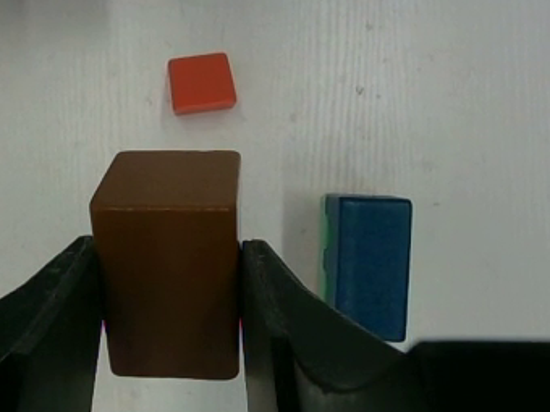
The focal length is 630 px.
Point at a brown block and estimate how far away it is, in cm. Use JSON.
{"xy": [164, 206], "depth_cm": 12.5}
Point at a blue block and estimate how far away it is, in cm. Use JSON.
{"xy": [369, 227], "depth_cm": 25.7}
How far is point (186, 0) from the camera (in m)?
0.313
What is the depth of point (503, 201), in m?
0.313
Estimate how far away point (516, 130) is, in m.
0.313
